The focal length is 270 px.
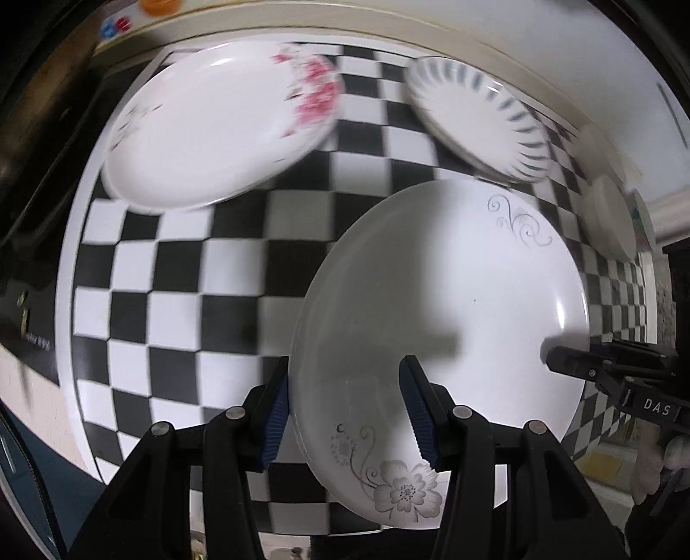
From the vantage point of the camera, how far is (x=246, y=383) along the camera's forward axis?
160 millimetres

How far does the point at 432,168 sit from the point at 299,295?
156 mm

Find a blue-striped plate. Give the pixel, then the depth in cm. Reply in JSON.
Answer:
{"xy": [475, 116], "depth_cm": 22.4}

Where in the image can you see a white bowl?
[608,220]

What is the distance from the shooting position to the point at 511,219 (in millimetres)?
131

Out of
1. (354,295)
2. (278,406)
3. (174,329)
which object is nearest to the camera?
(278,406)

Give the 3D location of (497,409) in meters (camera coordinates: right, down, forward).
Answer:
(0.098, 0.077, 0.141)

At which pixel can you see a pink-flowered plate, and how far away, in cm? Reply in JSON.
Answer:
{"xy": [216, 129], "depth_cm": 17.6}

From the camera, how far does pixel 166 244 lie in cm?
16.0

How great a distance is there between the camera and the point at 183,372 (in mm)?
153

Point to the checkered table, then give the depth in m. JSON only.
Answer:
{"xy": [181, 276], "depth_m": 0.160}

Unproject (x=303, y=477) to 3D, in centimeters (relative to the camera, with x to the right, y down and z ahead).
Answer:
(-3.2, 13.5, 15.6)

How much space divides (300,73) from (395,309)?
240 mm

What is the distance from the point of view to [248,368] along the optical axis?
0.529ft

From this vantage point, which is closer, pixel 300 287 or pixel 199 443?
pixel 199 443

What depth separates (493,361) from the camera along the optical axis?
14.8 centimetres

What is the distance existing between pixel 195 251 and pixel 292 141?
111 mm

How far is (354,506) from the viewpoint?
0.092 m

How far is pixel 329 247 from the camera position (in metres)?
0.180

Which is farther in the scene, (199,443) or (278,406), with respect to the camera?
(278,406)

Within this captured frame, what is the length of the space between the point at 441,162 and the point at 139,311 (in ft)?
0.908
